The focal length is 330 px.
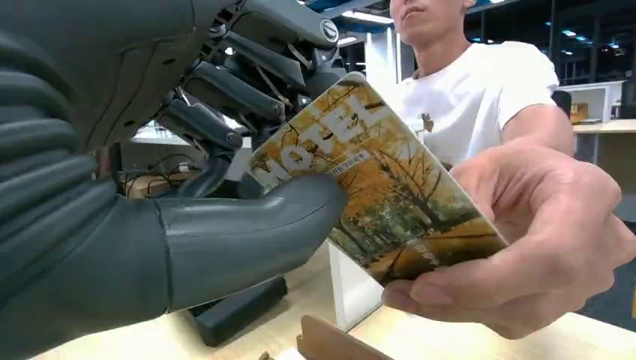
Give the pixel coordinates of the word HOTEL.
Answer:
(328, 133)

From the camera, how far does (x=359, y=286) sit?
41.4 cm
